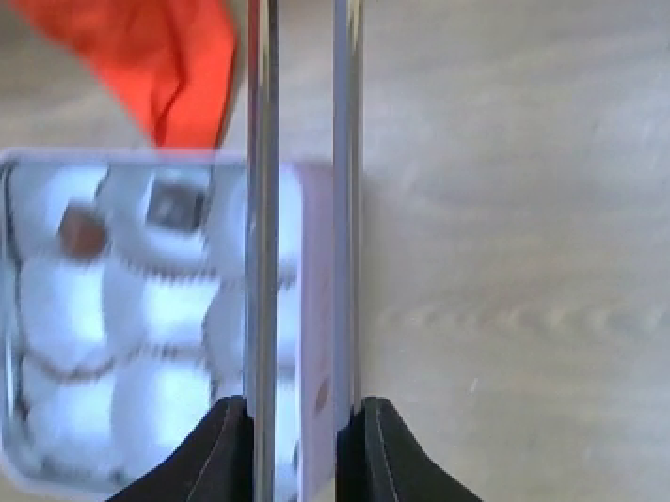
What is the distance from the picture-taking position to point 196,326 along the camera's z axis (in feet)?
1.275

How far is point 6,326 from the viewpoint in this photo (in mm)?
411

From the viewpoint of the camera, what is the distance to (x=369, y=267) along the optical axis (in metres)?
0.388

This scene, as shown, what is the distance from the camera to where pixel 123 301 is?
0.403m

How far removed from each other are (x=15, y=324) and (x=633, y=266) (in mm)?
330

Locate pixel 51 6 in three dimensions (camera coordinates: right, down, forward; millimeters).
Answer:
(-125, -107, 335)

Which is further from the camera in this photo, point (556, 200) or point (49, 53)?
point (49, 53)

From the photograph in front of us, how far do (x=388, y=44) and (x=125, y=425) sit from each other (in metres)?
0.249

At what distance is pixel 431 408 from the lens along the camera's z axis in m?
0.382

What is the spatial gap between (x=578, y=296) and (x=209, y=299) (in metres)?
0.186

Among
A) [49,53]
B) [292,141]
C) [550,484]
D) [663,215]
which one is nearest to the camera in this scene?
[663,215]

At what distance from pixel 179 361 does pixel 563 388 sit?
0.652 ft

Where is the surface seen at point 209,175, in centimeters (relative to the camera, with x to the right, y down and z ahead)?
(-6.4, -3.8, 38.6)

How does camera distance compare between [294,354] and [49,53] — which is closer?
[294,354]

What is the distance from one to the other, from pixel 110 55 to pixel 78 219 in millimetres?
92

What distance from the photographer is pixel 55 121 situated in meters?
0.441

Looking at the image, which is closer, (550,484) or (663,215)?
(663,215)

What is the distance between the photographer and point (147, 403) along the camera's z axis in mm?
402

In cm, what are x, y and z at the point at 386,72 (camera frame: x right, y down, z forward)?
(2.6, -8.9, 37.8)

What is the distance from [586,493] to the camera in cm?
36.0

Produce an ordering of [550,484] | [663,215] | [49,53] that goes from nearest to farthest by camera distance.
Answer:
[663,215] → [550,484] → [49,53]

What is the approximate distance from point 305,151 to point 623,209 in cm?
16.1

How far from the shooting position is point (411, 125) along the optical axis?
0.376m
